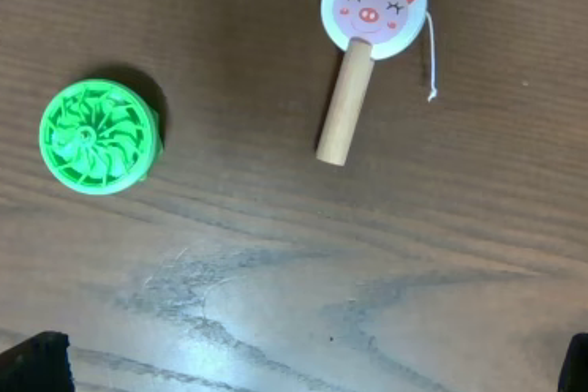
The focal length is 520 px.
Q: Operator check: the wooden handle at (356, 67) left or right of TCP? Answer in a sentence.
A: The wooden handle at (356, 67) is positioned to the gripper's right.
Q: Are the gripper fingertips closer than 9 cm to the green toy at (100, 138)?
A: nope
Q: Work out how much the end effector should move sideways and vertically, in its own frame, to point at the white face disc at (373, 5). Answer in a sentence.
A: The in-plane displacement from the gripper axis to the white face disc at (373, 5) amounts to 3.0 cm to the right and 4.0 cm up.
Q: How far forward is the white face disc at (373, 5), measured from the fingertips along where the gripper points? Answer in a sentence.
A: The forward distance from the fingertips along the gripper's axis to the white face disc at (373, 5) is 17.8 cm.
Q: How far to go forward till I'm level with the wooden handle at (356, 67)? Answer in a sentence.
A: The forward distance from the fingertips along the gripper's axis to the wooden handle at (356, 67) is 16.7 cm.
